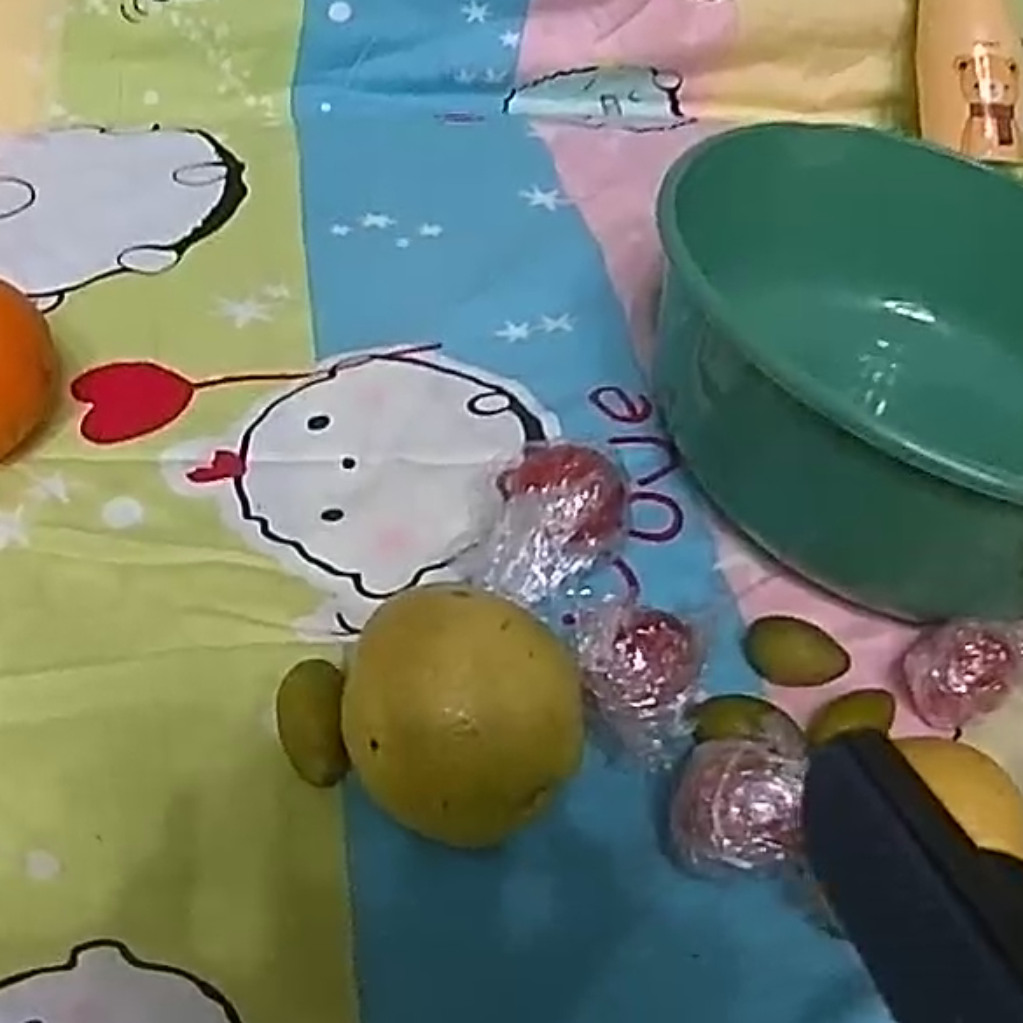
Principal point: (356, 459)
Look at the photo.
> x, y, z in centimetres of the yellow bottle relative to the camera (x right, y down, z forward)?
(33.9, -21.9, 50.6)
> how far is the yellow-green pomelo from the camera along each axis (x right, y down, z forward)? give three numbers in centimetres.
(2.0, 6.0, 22.0)
